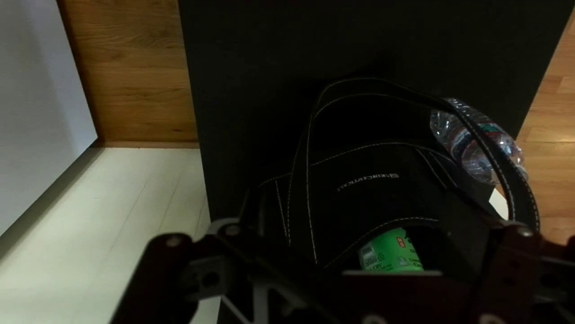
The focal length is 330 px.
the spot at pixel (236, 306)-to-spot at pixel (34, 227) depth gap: 615 millimeters
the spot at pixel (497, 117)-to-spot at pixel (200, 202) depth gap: 266 millimeters
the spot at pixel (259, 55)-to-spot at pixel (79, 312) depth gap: 90 millimeters
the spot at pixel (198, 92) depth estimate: 505 millimeters
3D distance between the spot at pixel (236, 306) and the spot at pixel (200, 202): 739 millimeters
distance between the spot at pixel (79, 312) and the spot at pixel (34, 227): 276 millimeters
